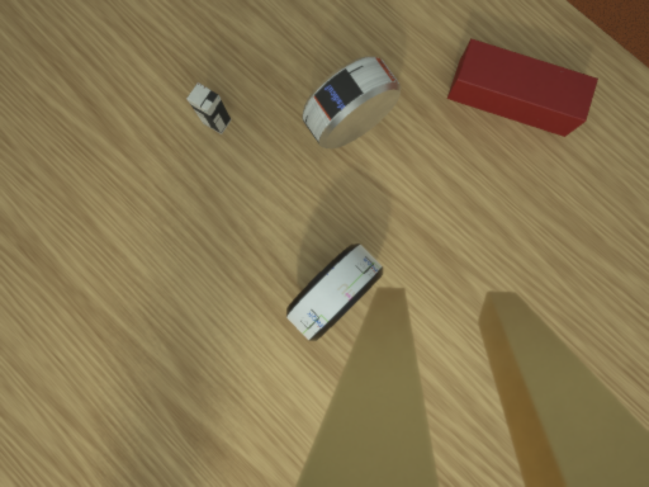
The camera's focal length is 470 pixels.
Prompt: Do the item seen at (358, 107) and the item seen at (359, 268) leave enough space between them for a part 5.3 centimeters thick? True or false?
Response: True.

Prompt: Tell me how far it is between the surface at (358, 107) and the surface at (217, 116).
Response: 13.2 centimeters.

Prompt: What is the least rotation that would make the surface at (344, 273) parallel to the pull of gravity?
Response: 72 degrees.

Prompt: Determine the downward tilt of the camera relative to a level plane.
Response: 82 degrees.

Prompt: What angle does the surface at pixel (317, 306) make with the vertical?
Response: 65 degrees.

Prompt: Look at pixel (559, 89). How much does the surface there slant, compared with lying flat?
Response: 0 degrees.

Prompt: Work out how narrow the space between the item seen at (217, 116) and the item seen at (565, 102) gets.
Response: 20.8 centimeters.

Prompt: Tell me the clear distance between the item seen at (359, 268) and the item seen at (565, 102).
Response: 17.2 centimeters.

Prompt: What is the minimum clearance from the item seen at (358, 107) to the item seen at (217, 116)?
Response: 7.3 centimeters.

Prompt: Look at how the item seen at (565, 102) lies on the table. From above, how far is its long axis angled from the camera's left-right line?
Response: 19 degrees.

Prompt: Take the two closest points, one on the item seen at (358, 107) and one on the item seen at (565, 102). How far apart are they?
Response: 5.3 centimeters.

